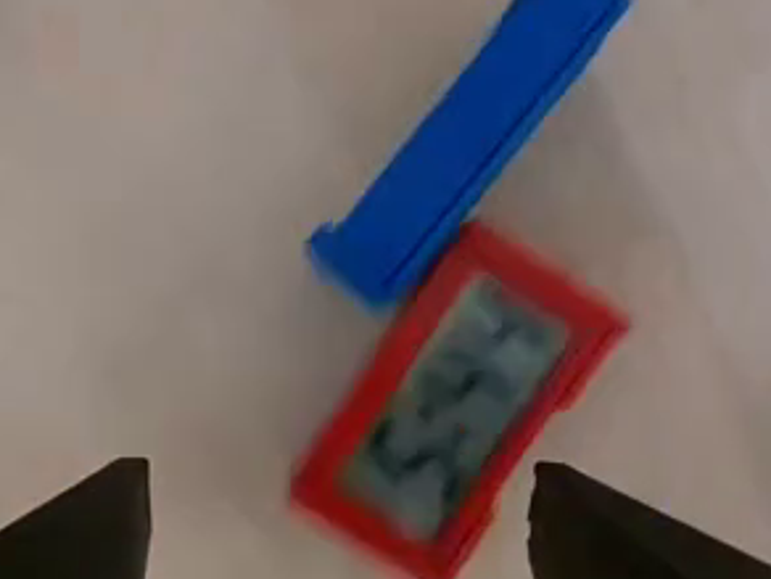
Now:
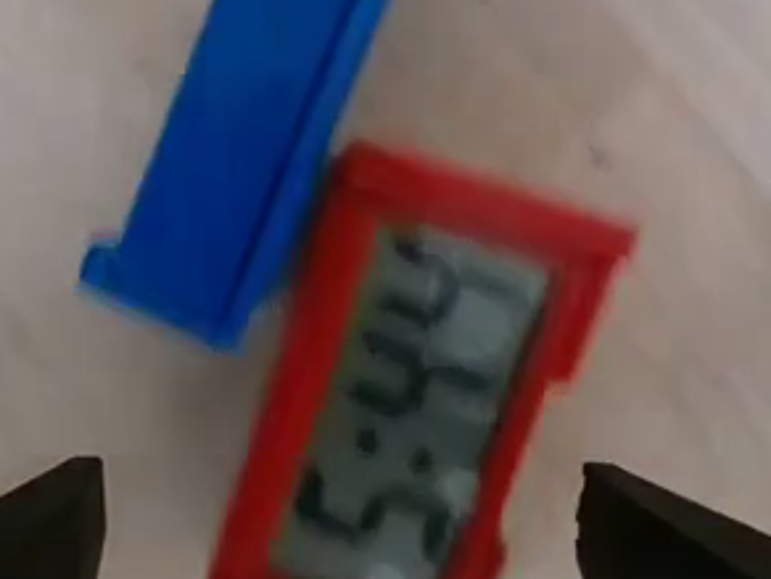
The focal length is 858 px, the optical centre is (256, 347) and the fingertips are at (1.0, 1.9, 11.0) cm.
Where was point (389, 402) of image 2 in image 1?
[447, 390]
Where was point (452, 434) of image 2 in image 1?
[482, 423]
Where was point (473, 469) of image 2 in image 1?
[488, 452]
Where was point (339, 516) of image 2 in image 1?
[395, 456]
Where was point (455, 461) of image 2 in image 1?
[479, 442]
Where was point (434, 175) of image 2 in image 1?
[516, 254]
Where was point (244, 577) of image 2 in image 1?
[320, 482]
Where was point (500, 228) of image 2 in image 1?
[548, 299]
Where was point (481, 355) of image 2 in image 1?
[519, 366]
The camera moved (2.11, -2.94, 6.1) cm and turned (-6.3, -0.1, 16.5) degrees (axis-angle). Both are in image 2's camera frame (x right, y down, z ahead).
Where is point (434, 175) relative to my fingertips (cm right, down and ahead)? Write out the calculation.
In image 1: (516, 254)
Lens distortion: small
Without the rotation = (516, 254) rotated by (6.3, 0.1, -16.5) degrees = (472, 86)
Shift in y = 86 − 175 = -89 px
Pixels from centre = 86 − 347 = -261 px
Depth = (focal length × move down − pixels from centre × move ahead) ÷ shift = (858 × (-2.94) − (-261) × 6.1) ÷ (-89) = (-2522.52 − (-1592.1)) ÷ (-89) = -930.42 ÷ (-89) = 10.5 cm
Right of the camera = (x − centre x) × depth ÷ focal length = (434 − 256) × 10.5 ÷ 858 = 2.2 cm
Down from the camera = (y − centre y) × depth ÷ focal length = (175 − 347) × 10.5 ÷ 858 = -2.1 cm
From the fingertips = (right, down, depth) − fingertips = (2.2, -2.1, 10.5) − (1.0, 1.9, 11.0) = (1.2, -4.0, -0.5) cm
Would closing now pinch that exact spot? no
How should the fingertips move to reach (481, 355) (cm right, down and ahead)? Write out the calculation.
In image 1: (519, 366)
Lens distortion: small
Without the rotation = (519, 366) rotated by (6.3, 0.1, -16.5) degrees = (504, 196)
Shift in y = 196 − 355 = -159 px
Pixels from centre = 196 − 347 = -151 px
Depth = (focal length × move down − pixels from centre × move ahead) ÷ shift = (858 × (-2.94) − (-151) × 6.1) ÷ (-159) = (-2522.52 − (-921.1)) ÷ (-159) = -1601.42 ÷ (-159) = 10.1 cm
Right of the camera = (x − centre x) × depth ÷ focal length = (481 − 256) × 10.1 ÷ 858 = 2.6 cm
Down from the camera = (y − centre y) × depth ÷ focal length = (355 − 347) × 10.1 ÷ 858 = 0.1 cm
From the fingertips = (right, down, depth) − fingertips = (2.6, 0.1, 10.1) − (1.0, 1.9, 11.0) = (1.6, -1.8, -0.9) cm
Would closing now pinch that exact spot? no
